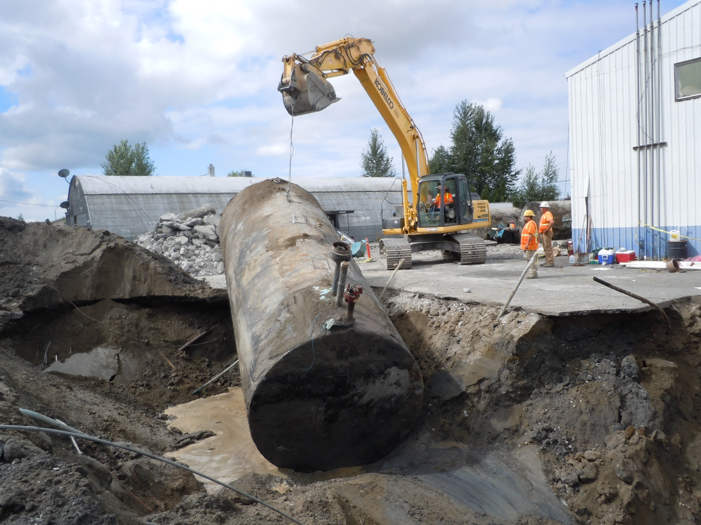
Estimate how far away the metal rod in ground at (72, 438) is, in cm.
345.9
